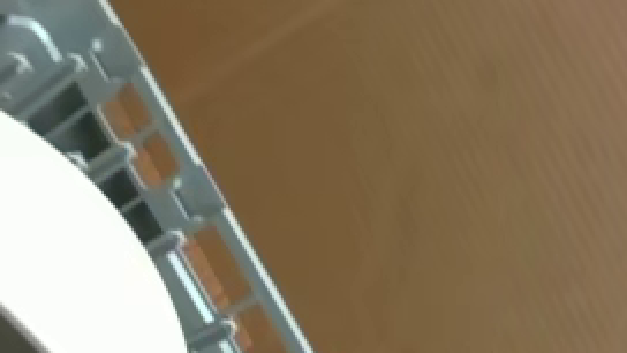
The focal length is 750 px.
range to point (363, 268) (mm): 580
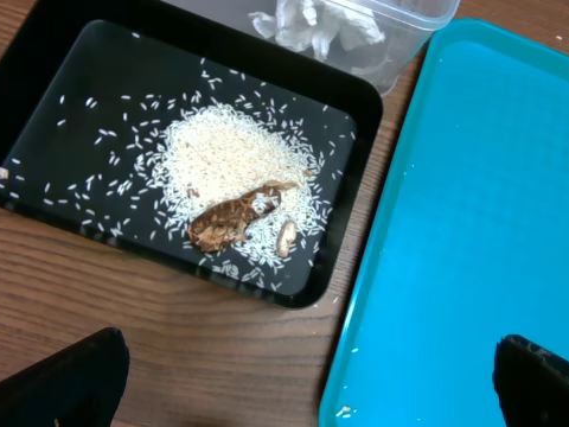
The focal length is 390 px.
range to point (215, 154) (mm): 315
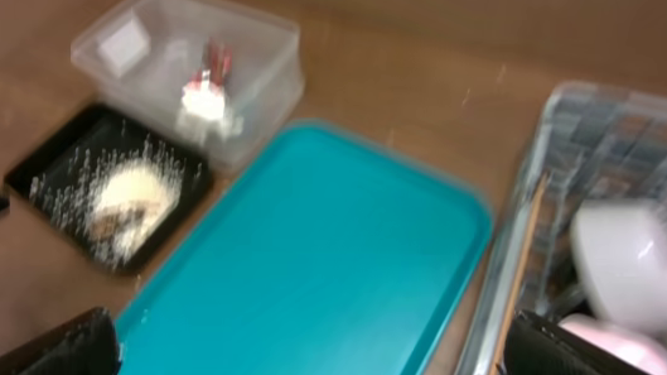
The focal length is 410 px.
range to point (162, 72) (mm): 694
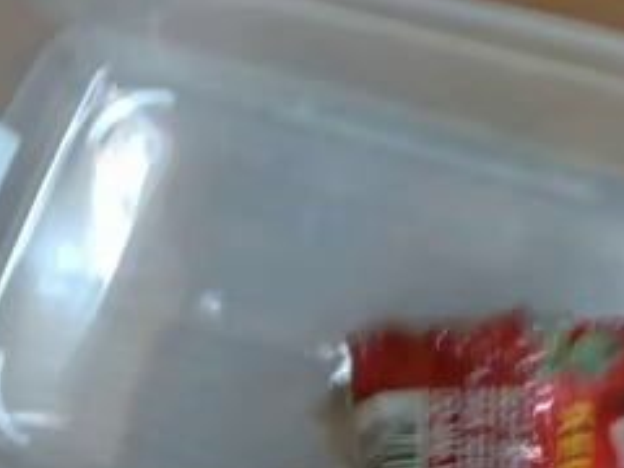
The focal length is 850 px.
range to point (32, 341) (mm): 346
